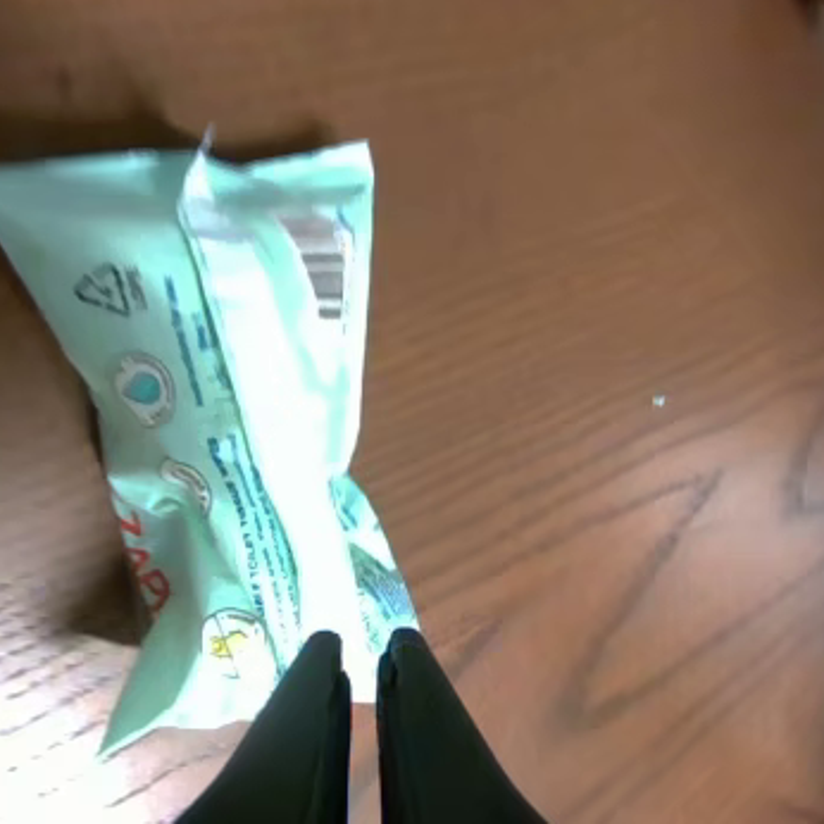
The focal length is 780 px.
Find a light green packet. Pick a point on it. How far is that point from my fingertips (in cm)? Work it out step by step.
Where the fingertips would meet: pixel (348, 670), depth ≈ 9.5 cm
Light green packet: pixel (189, 256), depth ≈ 13.4 cm
Forward = object depth − fingertip depth = 13.4 − 9.5 = 3.9 cm
Right of the fingertips ≈ -2.8 cm
Down from the fingertips ≈ -5.8 cm
Total distance = √(forward² + right² + down²) = √(3.9² + (-2.8)² + (-5.8)²) = 7.5 cm
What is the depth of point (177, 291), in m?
0.133
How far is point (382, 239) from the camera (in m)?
0.202
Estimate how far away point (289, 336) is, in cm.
14.4
